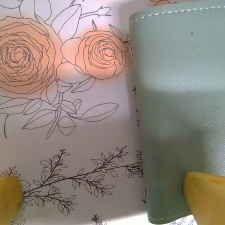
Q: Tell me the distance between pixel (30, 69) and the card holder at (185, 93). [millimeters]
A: 77
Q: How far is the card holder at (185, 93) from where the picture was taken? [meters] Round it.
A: 0.09
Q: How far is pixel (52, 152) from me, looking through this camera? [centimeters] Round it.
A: 9
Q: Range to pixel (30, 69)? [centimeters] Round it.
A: 9
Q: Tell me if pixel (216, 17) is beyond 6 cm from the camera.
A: yes
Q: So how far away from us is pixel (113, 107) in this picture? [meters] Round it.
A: 0.10
